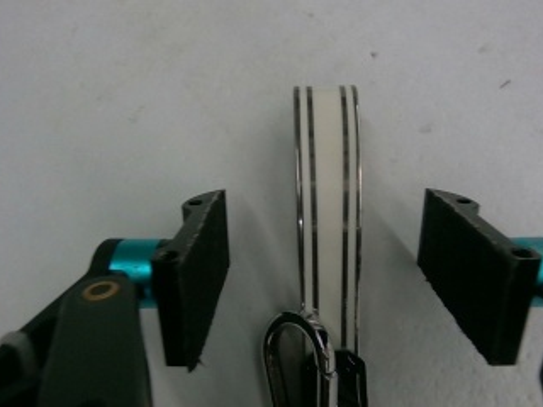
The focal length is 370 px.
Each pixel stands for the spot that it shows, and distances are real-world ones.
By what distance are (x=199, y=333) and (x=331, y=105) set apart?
6.4cm

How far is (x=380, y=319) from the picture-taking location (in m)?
0.101

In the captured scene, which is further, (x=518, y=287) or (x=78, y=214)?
(x=78, y=214)

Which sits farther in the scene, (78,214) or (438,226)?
(78,214)

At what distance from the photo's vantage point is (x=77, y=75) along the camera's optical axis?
5.05 inches

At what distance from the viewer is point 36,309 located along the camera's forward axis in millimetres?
106

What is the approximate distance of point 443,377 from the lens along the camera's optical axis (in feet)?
0.313

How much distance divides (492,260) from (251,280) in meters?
0.062

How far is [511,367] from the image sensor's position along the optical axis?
0.312ft

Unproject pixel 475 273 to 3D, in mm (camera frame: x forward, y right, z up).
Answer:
(71, 40, -14)

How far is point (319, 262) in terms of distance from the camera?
3.67 inches

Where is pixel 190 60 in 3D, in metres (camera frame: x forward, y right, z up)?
(0.128, -0.028, 0.049)

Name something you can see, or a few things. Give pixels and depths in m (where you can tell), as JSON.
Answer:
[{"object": "white band", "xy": [328, 211]}, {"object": "metal clasp", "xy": [296, 356], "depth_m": 0.096}]

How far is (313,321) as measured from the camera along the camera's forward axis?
89mm

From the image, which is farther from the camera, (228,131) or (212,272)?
(228,131)

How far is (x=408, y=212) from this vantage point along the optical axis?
0.109m

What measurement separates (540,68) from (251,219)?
0.360 feet

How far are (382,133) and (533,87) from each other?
2.13 inches
